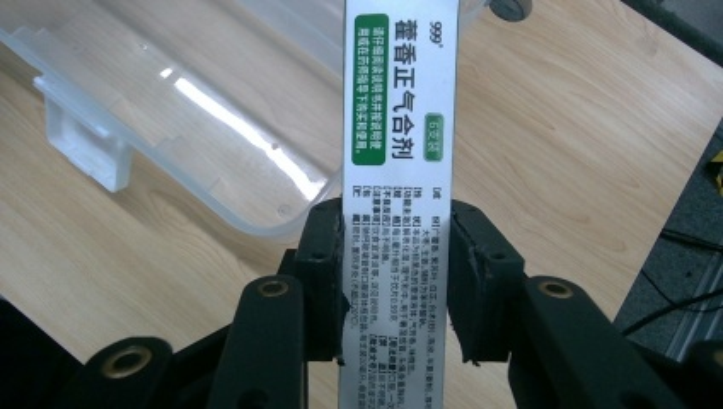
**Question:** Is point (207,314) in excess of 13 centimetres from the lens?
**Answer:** yes

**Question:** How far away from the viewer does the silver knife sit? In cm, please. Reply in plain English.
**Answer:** I can't see the silver knife here.

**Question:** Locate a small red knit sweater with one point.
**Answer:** I'd need a view that shows the small red knit sweater, and this one doesn't.

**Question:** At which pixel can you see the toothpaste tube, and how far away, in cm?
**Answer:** This image doesn't seem to have a toothpaste tube in it.

